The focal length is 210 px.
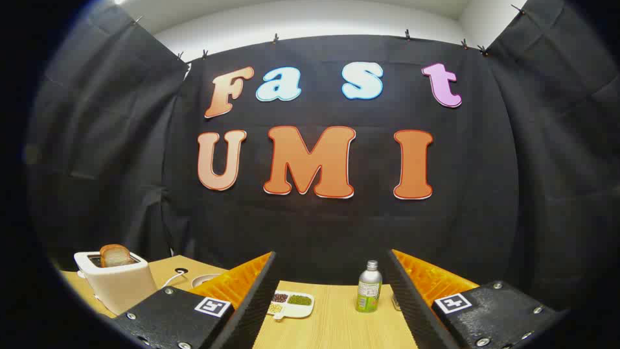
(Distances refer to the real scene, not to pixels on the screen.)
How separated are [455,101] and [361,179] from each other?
66.5 centimetres

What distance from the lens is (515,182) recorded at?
66.4cm

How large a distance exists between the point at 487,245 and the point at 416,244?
0.376 metres

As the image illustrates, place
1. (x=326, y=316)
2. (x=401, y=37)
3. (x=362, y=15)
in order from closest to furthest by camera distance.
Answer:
1. (x=326, y=316)
2. (x=401, y=37)
3. (x=362, y=15)

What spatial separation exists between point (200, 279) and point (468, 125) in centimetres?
133.3

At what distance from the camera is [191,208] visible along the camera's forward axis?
100.8 cm

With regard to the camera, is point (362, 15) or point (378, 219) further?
point (362, 15)

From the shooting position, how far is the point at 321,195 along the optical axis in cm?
82.7

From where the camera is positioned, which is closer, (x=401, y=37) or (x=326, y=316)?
(x=326, y=316)

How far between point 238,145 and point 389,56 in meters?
0.931

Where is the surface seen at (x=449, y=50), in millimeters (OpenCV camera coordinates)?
(831, -871, 872)

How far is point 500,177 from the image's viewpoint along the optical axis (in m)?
0.691

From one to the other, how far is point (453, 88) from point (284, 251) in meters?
1.209

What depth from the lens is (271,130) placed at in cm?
91.2

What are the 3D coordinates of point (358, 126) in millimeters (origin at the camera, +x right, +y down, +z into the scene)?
(198, -226, 840)

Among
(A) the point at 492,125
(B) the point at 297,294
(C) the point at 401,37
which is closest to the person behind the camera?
(B) the point at 297,294

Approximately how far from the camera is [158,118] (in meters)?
1.026

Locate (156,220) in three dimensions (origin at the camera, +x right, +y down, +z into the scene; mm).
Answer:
(-891, 304, 960)

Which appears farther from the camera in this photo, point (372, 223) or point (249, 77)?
point (249, 77)

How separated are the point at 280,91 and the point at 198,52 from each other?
96.6 cm

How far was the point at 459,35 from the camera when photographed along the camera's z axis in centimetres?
91.6

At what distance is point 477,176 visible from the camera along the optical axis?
2.389ft

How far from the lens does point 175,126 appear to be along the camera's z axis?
107.1 centimetres
